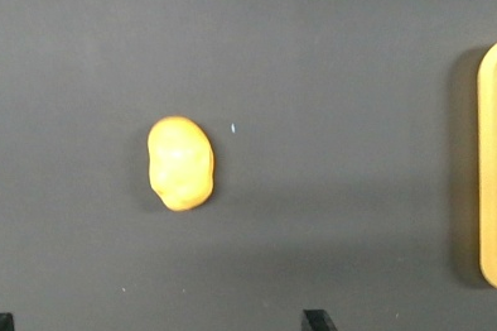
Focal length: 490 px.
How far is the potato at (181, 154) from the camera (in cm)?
49.5
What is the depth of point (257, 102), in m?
0.517
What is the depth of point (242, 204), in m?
0.532
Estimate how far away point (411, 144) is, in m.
0.520
